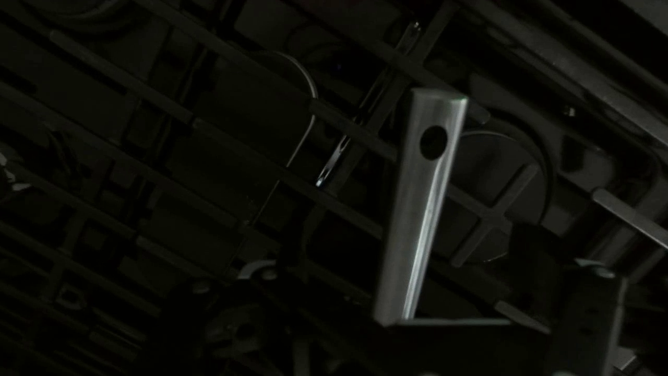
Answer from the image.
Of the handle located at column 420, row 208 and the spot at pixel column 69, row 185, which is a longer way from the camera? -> The spot at pixel column 69, row 185
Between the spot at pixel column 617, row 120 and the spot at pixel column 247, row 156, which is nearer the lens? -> The spot at pixel column 247, row 156
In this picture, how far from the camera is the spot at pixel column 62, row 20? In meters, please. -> Approximately 0.287 meters
